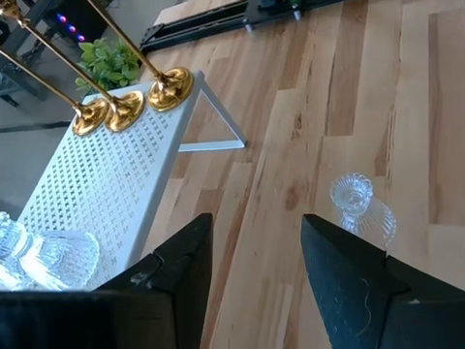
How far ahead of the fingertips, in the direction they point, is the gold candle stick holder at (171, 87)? 303 mm
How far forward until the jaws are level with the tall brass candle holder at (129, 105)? 329 mm
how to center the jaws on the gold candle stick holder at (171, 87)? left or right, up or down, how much left: 79 mm and up: 28 mm
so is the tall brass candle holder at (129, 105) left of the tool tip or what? yep
